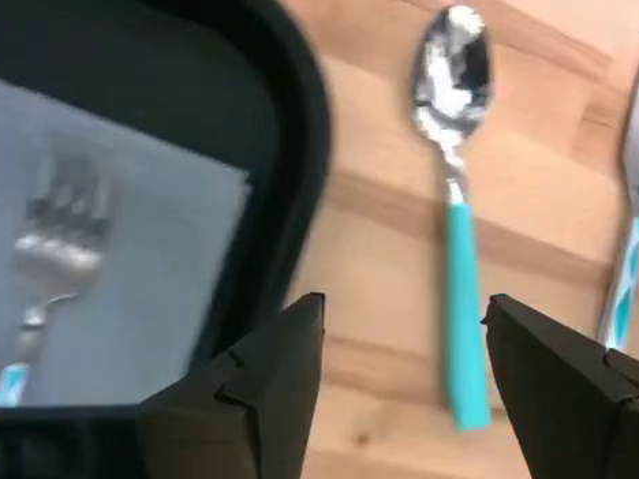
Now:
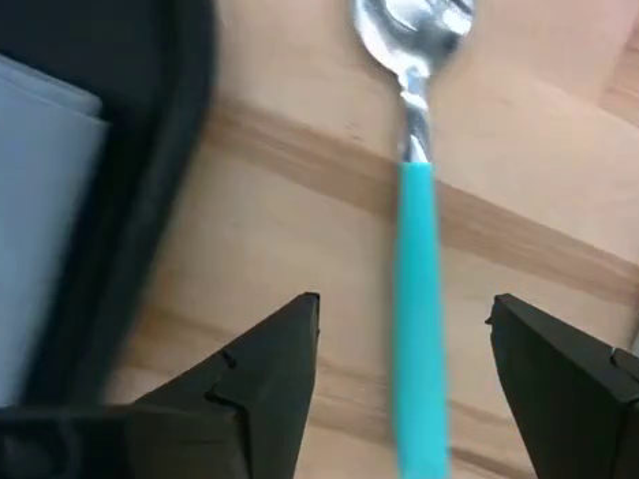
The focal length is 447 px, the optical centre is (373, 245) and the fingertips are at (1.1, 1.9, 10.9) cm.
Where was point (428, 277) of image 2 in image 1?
[470, 284]
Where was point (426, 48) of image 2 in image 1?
[458, 125]
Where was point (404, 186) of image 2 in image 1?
[451, 220]
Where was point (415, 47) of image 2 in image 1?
[451, 125]
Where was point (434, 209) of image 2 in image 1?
[473, 235]
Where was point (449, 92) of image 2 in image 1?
[475, 153]
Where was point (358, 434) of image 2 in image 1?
[423, 402]
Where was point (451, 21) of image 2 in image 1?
[476, 108]
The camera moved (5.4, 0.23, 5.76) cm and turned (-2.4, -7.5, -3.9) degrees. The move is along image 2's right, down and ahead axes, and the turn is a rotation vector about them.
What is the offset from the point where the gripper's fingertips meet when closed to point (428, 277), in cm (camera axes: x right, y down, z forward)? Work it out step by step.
In image 1: (470, 284)
Lens distortion: small
Without the rotation = (470, 284) rotated by (2.4, 7.5, 3.9) degrees = (531, 275)
Shift in x = 531 − 428 = 103 px
Pixels from centre = 531 − 373 = 158 px
Depth = (focal length × move right − pixels from centre × move ahead) / shift = (447 × 5.4 − 158 × 5.76) / 103 = (2413.8 − 910.08) / 103 = 1503.72 / 103 = 14.6 cm
Right of the camera = (x − centre x) × depth / focal length = (428 − 373) × 14.6 / 447 = 1.8 cm
Down from the camera = (y − centre y) × depth / focal length = (277 − 245) × 14.6 / 447 = 1.0 cm
Offset = (right, down, depth) − fingertips = (1.8, 1.0, 14.6) − (1.1, 1.9, 10.9) = (0.7, -0.9, 3.7) cm
Would the fingertips close on that exact spot? no
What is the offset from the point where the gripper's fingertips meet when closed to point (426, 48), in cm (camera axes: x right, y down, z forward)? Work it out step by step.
In image 1: (458, 125)
Lens distortion: small
Without the rotation = (458, 125) rotated by (2.4, 7.5, 3.9) degrees = (531, 108)
Shift in x = 531 − 426 = 105 px
Pixels from centre = 531 − 373 = 158 px
Depth = (focal length × move right − pixels from centre × move ahead) / shift = (447 × 5.4 − 158 × 5.76) / 105 = (2413.8 − 910.08) / 105 = 1503.72 / 105 = 14.3 cm
Right of the camera = (x − centre x) × depth / focal length = (426 − 373) × 14.3 / 447 = 1.7 cm
Down from the camera = (y − centre y) × depth / focal length = (48 − 245) × 14.3 / 447 = -6.3 cm
Offset = (right, down, depth) − fingertips = (1.7, -6.3, 14.3) − (1.1, 1.9, 10.9) = (0.6, -8.2, 3.4) cm
Would the fingertips close on that exact spot? no
